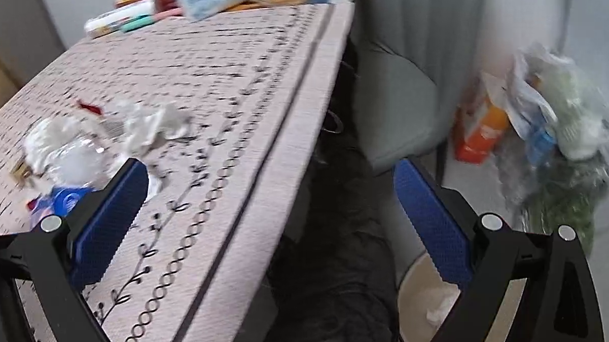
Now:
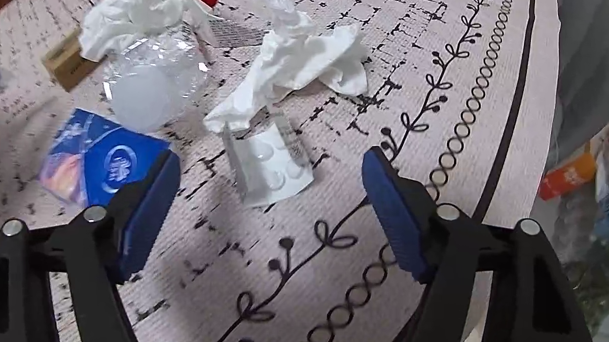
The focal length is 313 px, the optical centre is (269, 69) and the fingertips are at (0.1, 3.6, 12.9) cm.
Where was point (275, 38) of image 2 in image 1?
[127, 121]
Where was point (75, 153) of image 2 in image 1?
[47, 206]
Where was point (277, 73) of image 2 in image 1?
[133, 138]
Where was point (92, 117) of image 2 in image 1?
[50, 190]
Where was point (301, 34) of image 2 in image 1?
[138, 114]
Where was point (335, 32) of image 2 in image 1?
[157, 108]
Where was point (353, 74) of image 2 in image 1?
[179, 128]
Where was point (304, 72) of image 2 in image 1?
[149, 135]
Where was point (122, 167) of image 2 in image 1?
[73, 203]
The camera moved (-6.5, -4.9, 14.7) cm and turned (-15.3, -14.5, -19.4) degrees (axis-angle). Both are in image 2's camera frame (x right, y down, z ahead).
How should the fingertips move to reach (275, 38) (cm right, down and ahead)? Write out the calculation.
Match in image 1: (127, 121)
Lens distortion: too large to triangulate
Depth by eye ≈ 17.0 cm
Right of the camera = (x − centre x) × depth ÷ focal length = (275 − 269) × 17.0 ÷ 313 = 0.3 cm
Down from the camera = (y − centre y) × depth ÷ focal length = (38 − 69) × 17.0 ÷ 313 = -1.7 cm
From the fingertips = (right, down, depth) − fingertips = (0.3, -1.7, 17.0) − (0.1, 3.6, 12.9) = (0.2, -5.3, 4.1) cm
Is that point where the fingertips would close? no
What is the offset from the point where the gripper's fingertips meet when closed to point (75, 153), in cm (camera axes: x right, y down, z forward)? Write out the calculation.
Match in image 1: (47, 206)
Lens distortion: too large to triangulate
Depth by eye ≈ 14.3 cm
Right of the camera ≈ -10.6 cm
Down from the camera ≈ 4.6 cm
From the fingertips = (right, down, depth) − fingertips = (-10.6, 4.6, 14.3) − (0.1, 3.6, 12.9) = (-10.7, 1.0, 1.4) cm
Is that point where the fingertips would close? no
